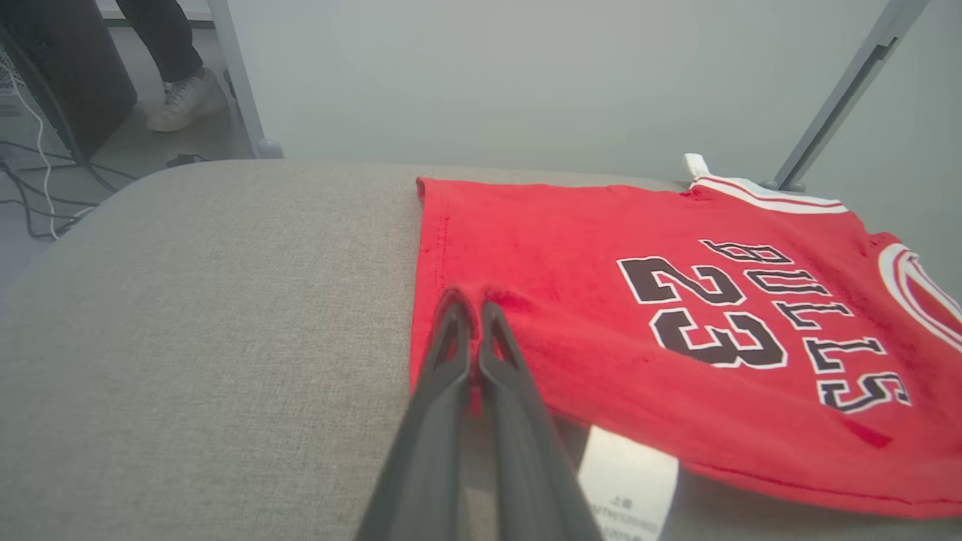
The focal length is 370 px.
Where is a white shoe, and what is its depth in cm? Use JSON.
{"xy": [195, 98], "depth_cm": 119.6}
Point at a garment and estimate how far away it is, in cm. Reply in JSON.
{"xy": [736, 327], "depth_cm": 22.4}
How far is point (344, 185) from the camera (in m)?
0.336
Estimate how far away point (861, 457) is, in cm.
15.7
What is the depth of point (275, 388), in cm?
18.1
